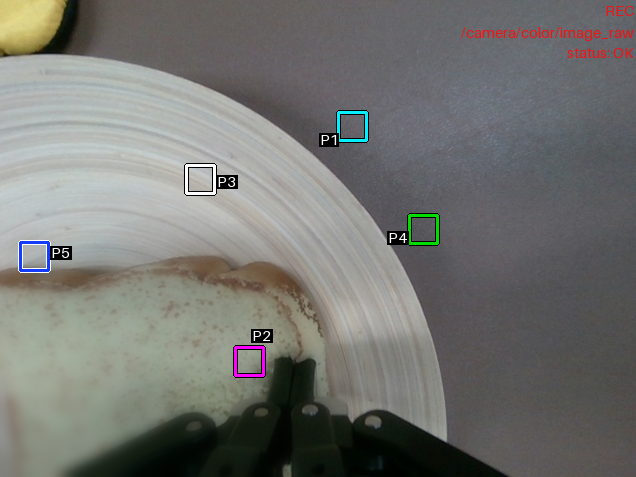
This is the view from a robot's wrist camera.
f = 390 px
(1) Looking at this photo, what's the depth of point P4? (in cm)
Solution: About 18.4 cm.
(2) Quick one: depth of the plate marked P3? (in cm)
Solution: Close to 15.2 cm.
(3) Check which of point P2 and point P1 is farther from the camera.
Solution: That would be point P1.
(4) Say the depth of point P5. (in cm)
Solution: About 17.2 cm.
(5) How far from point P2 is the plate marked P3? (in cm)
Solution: About 7.4 cm apart.
